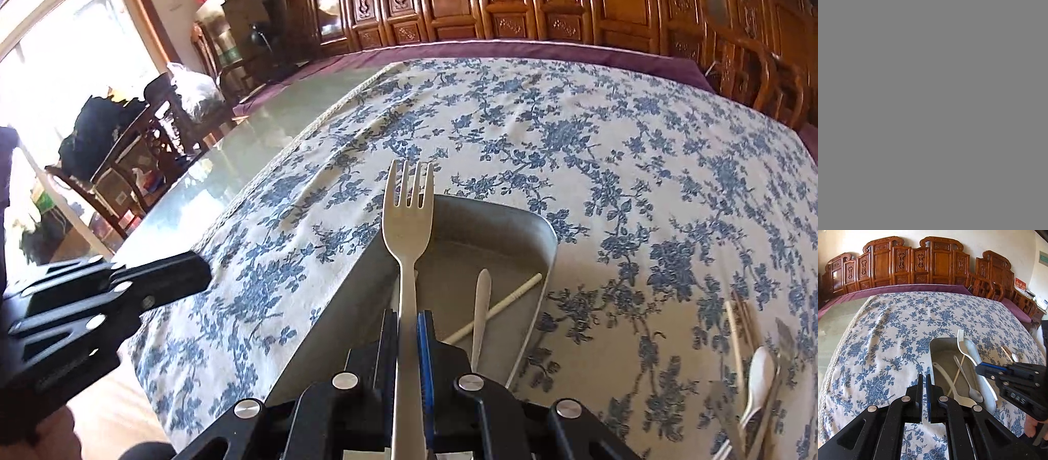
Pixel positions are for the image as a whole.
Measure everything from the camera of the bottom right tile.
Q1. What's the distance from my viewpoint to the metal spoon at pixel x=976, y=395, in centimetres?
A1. 22.3 centimetres or so.

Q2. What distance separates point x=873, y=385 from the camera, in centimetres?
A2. 22.6 centimetres.

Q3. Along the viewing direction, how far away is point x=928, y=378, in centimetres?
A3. Estimated at 11.1 centimetres.

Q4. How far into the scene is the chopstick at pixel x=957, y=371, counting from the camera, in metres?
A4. The chopstick at pixel x=957, y=371 sits about 0.274 metres away.

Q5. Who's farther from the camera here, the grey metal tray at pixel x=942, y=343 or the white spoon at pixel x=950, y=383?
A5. The grey metal tray, by depth.

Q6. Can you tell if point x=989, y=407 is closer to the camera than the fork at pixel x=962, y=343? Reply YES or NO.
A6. YES

